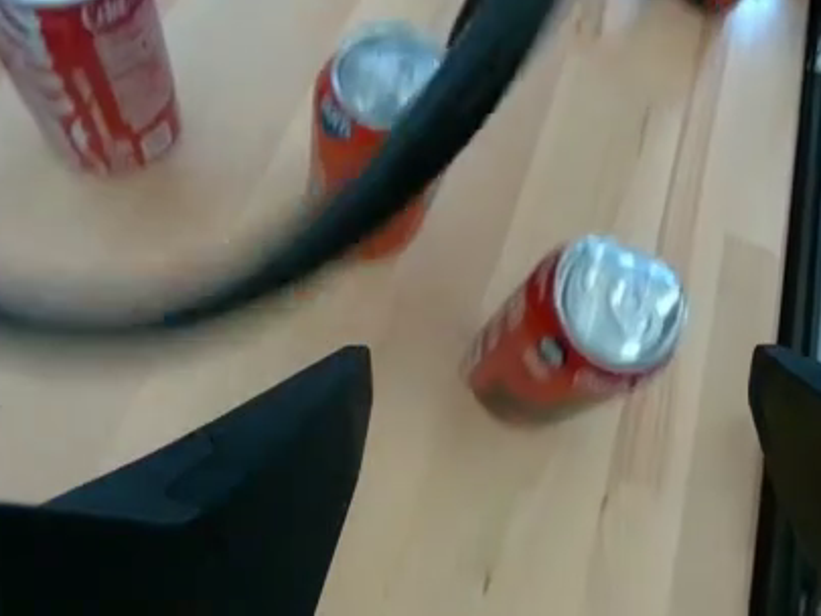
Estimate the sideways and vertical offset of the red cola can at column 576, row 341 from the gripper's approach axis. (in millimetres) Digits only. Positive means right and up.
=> +20, -58
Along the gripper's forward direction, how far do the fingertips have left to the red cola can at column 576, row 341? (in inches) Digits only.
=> 4.9
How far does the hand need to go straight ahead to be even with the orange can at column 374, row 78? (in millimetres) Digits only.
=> 162
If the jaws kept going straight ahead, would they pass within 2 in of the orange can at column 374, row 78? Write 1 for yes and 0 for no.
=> 0
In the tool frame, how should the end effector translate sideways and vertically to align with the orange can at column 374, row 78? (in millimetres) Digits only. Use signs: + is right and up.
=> -57, +35
